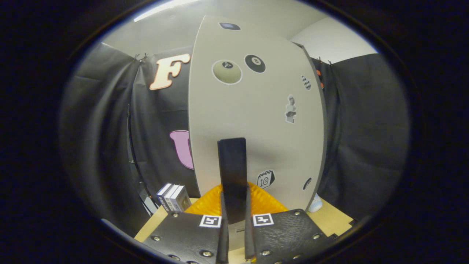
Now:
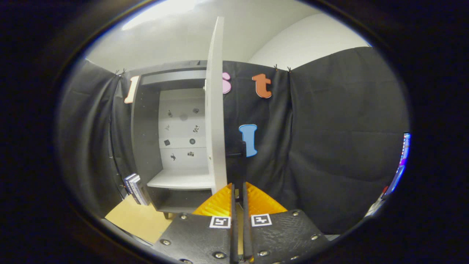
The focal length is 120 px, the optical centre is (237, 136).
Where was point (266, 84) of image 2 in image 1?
[318, 76]
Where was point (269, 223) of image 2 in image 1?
on the gripper
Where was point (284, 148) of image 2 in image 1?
[335, 143]
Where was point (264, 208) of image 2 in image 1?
on the gripper
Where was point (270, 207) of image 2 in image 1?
on the gripper
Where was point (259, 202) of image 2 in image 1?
on the gripper
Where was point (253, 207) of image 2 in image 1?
on the gripper
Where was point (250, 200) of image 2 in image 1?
on the gripper
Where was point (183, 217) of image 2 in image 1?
on the gripper
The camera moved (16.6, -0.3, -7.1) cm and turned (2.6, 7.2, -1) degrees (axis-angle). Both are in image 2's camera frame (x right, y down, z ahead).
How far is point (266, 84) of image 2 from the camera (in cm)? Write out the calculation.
Same point in image 1: (318, 76)
Lens distortion: too large to triangulate
Estimated depth ≈ 47.8 cm
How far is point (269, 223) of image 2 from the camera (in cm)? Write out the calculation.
Same point in image 1: it moves with the camera, so can't triangulate
Estimated depth ≈ 5.8 cm
